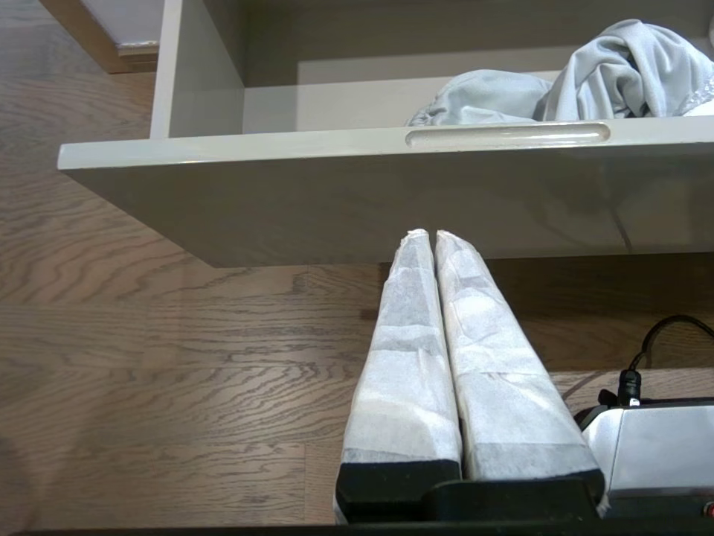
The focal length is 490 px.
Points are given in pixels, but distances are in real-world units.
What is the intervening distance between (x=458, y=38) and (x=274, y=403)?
0.65 metres

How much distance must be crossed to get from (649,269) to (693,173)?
2.050 ft

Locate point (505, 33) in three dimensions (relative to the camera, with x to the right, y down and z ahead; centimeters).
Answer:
(17.1, -26.9, 54.8)

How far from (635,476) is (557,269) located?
1.310 ft

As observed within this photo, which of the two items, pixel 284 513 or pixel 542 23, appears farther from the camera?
pixel 284 513

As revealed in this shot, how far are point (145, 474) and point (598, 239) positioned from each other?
2.694 ft

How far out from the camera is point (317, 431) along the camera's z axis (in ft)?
2.75

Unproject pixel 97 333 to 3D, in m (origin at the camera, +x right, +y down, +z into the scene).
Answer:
(-0.485, 0.122, 0.933)

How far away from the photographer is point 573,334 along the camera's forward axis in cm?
83.4

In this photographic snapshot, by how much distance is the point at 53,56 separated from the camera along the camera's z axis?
3.708ft

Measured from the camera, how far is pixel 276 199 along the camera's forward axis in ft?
1.16

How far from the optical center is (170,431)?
86.6cm

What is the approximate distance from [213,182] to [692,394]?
85.3 cm

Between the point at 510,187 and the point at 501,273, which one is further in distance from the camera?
the point at 501,273

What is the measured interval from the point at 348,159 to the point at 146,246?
78.7cm

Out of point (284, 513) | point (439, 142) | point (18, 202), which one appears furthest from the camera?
point (18, 202)

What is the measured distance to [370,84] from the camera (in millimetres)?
551

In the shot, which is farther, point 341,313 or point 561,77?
point 341,313

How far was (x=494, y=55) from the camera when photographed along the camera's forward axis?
542mm

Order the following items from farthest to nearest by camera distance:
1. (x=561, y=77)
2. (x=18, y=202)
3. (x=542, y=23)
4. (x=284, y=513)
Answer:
(x=18, y=202) > (x=284, y=513) > (x=542, y=23) > (x=561, y=77)

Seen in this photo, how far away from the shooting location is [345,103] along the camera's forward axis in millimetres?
548

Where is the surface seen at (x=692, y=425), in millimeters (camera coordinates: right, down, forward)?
(402, 188, 547)

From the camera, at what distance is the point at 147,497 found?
843 mm
